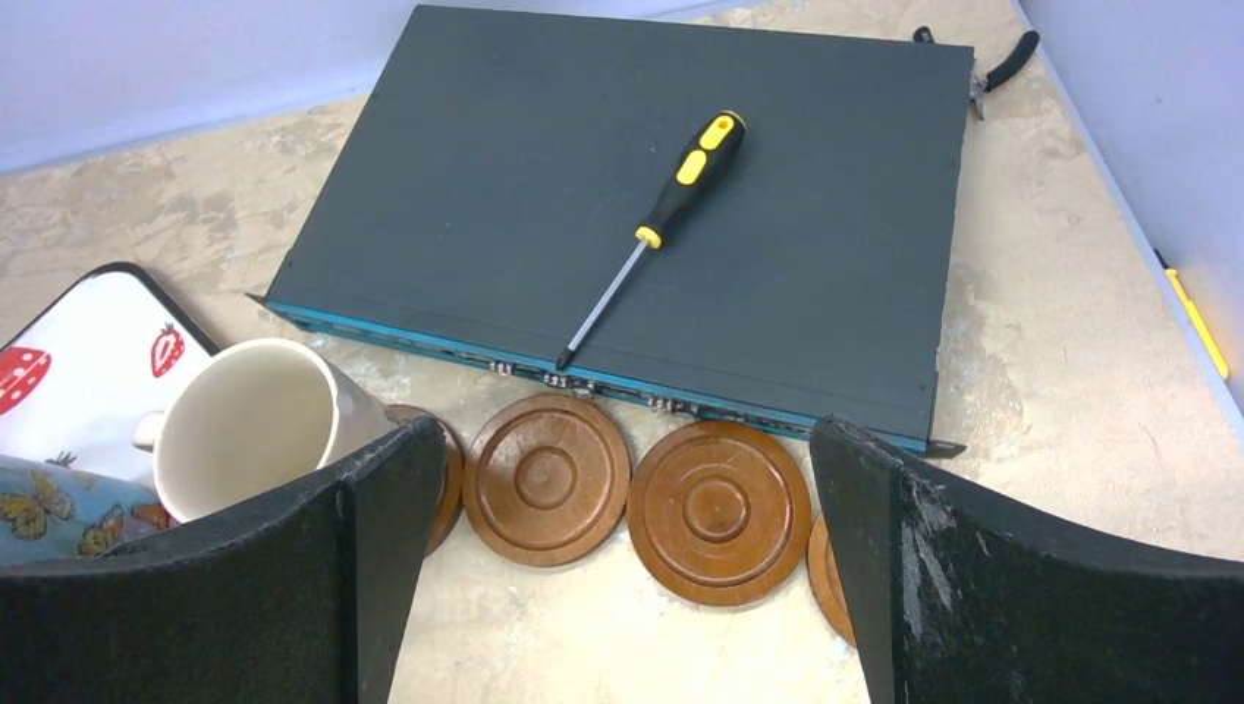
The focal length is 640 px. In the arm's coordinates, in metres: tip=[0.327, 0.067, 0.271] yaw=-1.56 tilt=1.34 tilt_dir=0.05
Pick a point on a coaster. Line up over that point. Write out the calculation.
Coaster: pixel (719, 506)
Where the gripper would land: (709, 567)
Gap right in the image ≈ 0.008 m
Gap up in the image ≈ 0.035 m
Image right, in the arm's axes = (cos(yaw), sin(yaw)) = (cos(-1.56), sin(-1.56)) = (0.011, -1.000)
Image up, in the arm's axes = (-sin(yaw), cos(yaw)) = (1.000, 0.011)
Move = gap right * image right + gap up * image up = 0.008 * (0.011, -1.000) + 0.035 * (1.000, 0.011) = (0.035, -0.008) m
Target = tip + move = (0.327, 0.067) + (0.035, -0.008) = (0.362, 0.059) m
Distance to move = sqrt(0.035^2 + (-0.008)^2) = 0.036 m
Lined up already (within 0.02 m)? 0.036 >= 0.02, so no
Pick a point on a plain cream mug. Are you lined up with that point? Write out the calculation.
Plain cream mug: pixel (270, 417)
Where the gripper would land: (709, 567)
Gap right in the image ≈ -0.217 m
Gap up in the image ≈ 0.066 m
Image right, in the arm's axes = (cos(yaw), sin(yaw)) = (cos(-1.56), sin(-1.56)) = (0.011, -1.000)
Image up, in the arm's axes = (-sin(yaw), cos(yaw)) = (1.000, 0.011)
Move = gap right * image right + gap up * image up = -0.217 * (0.011, -1.000) + 0.066 * (1.000, 0.011) = (0.064, 0.218) m
Target = tip + move = (0.327, 0.067) + (0.064, 0.218) = (0.391, 0.285) m
Distance to move = sqrt(0.064^2 + 0.218^2) = 0.227 m
Lined up (within 0.02 m)? 0.227 >= 0.02, so no
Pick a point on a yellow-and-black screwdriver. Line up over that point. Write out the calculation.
Yellow-and-black screwdriver: pixel (706, 160)
Where the gripper would land: (709, 567)
Gap right in the image ≈ 0.018 m
Gap up in the image ≈ 0.235 m
Image right, in the arm's axes = (cos(yaw), sin(yaw)) = (cos(-1.56), sin(-1.56)) = (0.011, -1.000)
Image up, in the arm's axes = (-sin(yaw), cos(yaw)) = (1.000, 0.011)
Move = gap right * image right + gap up * image up = 0.018 * (0.011, -1.000) + 0.235 * (1.000, 0.011) = (0.235, -0.015) m
Target = tip + move = (0.327, 0.067) + (0.235, -0.015) = (0.562, 0.052) m
Distance to move = sqrt(0.235^2 + (-0.015)^2) = 0.235 m
Lined up already (within 0.02 m)? 0.235 >= 0.02, so no
